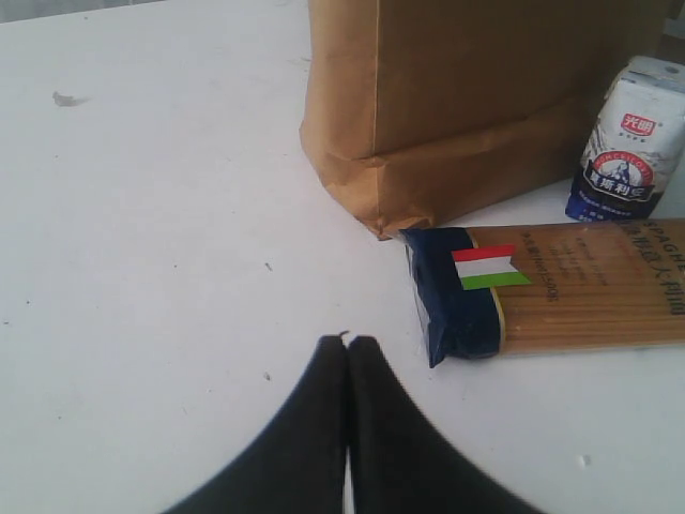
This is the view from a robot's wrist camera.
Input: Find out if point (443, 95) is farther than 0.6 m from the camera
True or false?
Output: false
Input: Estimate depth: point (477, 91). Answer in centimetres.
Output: about 29.3 cm
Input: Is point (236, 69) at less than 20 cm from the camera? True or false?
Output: false
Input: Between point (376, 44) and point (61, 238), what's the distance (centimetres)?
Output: about 23.5 cm
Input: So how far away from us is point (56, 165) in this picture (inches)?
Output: about 15.7 in
